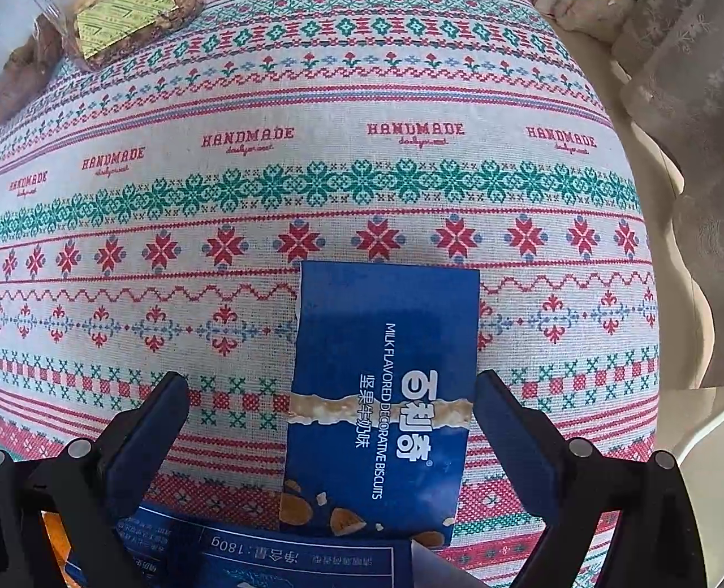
Q1. Depth to the spot at pixel (561, 126), please. Tell me briefly.
A1. Its depth is about 13.3 centimetres.

Q2. Kindly provide the distance between the spot at pixel (561, 126) and the spot at pixel (416, 520). Tell me briefly.
A2. That's roughly 17.3 centimetres.

Q3. What is the distance between the camera and the spot at pixel (85, 428)? Tell me briefly.
A3. The depth is 11.0 centimetres.

